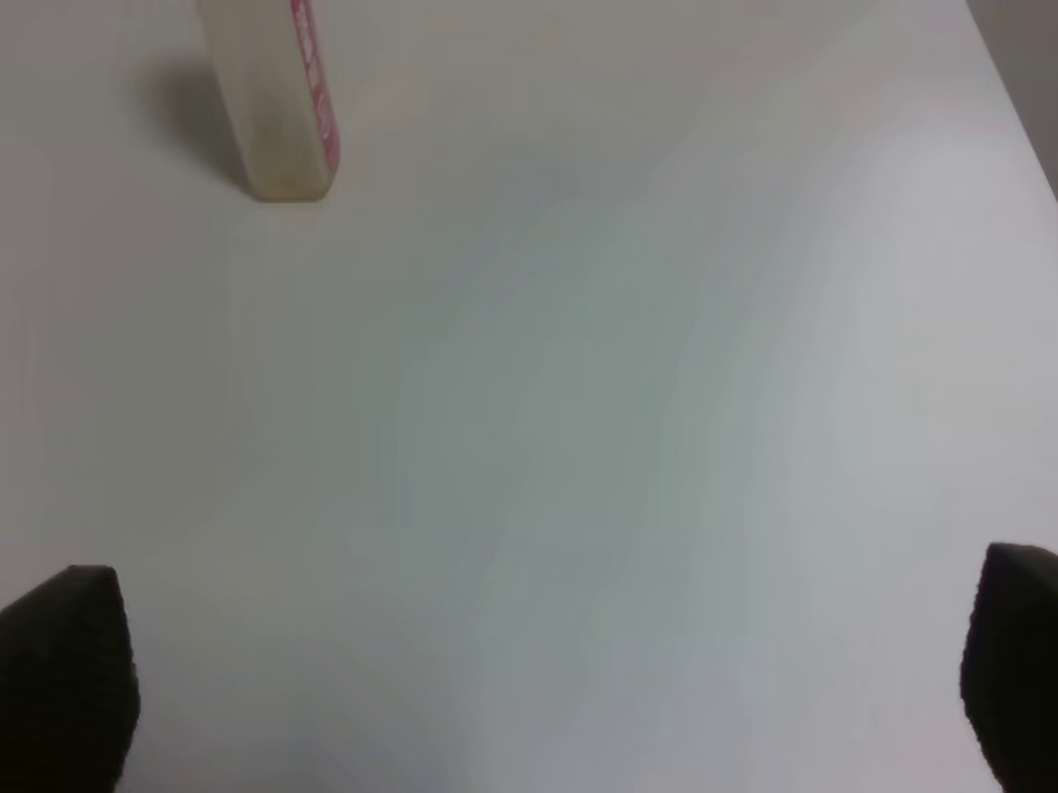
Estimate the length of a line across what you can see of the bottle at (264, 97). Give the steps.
Actual size: about 4.8 cm
Edge pixels: (227, 107), (326, 83)
Size in pixels = sqrt((326 - 227)^2 + (107 - 83)^2) = 102 px
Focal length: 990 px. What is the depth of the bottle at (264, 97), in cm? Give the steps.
Depth = focal length * actual size / size in pixels = 990 * 4.8 / 102 = 46.6 cm
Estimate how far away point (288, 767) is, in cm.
32.4
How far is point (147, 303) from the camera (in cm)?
45.3
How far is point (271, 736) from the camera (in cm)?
33.1
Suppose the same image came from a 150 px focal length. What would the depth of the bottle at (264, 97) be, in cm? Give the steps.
Depth = focal length * actual size / size in pixels = 150 * 4.8 / 102 = 7.1 cm
